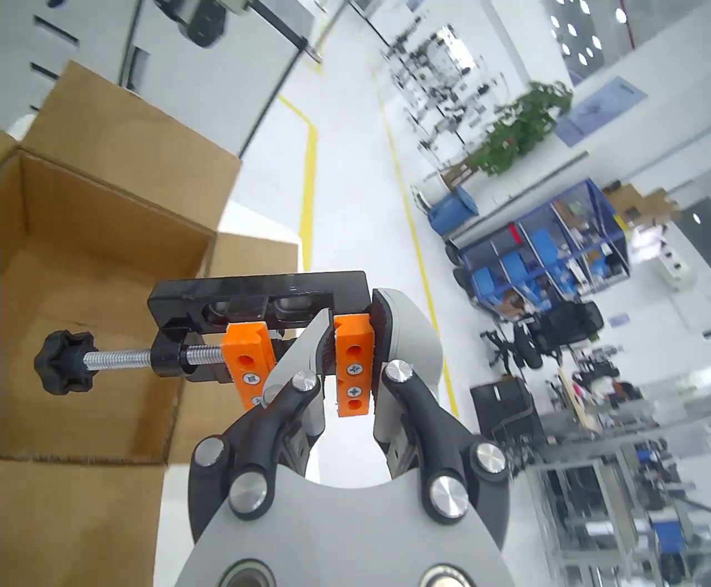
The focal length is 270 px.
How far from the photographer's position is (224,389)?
0.935 ft

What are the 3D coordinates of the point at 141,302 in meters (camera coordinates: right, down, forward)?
(-0.338, 0.011, 0.423)

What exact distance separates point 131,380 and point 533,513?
325.8 cm

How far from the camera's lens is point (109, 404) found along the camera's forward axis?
1.153ft

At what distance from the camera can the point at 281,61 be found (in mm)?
682

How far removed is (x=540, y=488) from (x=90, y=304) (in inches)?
143.05

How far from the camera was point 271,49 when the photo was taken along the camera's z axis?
2.148 feet

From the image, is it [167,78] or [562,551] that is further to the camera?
[562,551]

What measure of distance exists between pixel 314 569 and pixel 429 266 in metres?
3.178

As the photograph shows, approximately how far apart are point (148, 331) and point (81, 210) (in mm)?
192

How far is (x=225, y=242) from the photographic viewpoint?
0.377 metres

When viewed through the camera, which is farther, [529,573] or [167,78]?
[529,573]

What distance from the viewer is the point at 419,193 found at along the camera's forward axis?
149.91 inches

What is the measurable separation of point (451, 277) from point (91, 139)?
3539mm

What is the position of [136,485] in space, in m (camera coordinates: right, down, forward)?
(-0.179, 0.156, 0.214)

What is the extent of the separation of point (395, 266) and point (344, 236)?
0.635 m

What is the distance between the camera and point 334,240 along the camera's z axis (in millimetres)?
2061

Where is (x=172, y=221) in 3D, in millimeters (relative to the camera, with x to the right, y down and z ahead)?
(-257, -106, 375)

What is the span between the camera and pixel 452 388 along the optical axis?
7.530 ft

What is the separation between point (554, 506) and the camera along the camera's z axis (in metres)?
2.601

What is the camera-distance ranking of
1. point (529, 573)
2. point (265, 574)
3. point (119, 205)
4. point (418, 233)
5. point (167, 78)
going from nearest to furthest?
point (265, 574) < point (119, 205) < point (167, 78) < point (529, 573) < point (418, 233)

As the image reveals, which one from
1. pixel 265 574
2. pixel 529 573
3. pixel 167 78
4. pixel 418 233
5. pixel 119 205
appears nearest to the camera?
pixel 265 574

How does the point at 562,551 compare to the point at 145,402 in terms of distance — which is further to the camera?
the point at 562,551
